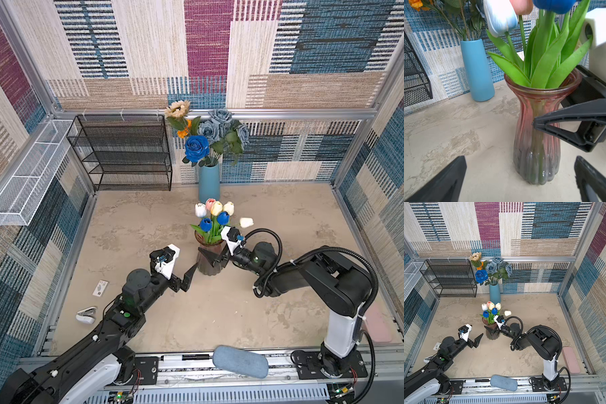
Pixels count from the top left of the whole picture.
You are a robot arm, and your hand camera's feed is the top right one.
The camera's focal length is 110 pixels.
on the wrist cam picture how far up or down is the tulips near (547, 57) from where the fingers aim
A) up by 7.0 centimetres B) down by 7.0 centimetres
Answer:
A)
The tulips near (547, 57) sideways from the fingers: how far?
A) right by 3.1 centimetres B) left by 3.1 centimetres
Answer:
A)
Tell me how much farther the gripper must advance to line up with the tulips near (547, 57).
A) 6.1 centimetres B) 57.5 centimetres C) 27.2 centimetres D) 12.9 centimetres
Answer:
A)
